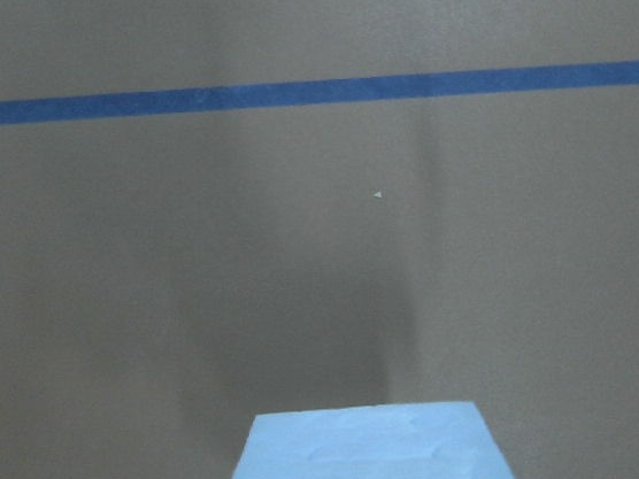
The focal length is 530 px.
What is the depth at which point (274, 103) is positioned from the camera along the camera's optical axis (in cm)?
22.3

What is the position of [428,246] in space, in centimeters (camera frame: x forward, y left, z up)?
(22.0, -4.5, -0.3)

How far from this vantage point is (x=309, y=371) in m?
0.220

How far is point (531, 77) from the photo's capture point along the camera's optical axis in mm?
221

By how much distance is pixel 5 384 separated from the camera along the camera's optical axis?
0.732 ft

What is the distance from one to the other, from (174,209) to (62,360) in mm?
77

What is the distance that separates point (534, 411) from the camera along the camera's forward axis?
0.217m

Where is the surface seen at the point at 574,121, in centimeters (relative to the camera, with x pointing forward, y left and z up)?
(22.0, -10.6, 4.9)

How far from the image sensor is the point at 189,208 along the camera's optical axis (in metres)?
0.224

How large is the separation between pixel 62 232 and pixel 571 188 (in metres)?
0.213

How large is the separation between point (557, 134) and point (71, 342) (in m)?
0.220

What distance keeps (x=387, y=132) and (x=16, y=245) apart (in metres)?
0.162

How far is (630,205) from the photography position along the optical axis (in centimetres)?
21.9

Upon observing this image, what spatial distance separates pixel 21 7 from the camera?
0.748 feet

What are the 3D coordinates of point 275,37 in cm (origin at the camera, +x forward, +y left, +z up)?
(22.4, 1.9, 8.5)

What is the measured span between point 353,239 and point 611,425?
0.429ft

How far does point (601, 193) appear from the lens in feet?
0.719

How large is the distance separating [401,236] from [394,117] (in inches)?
1.95
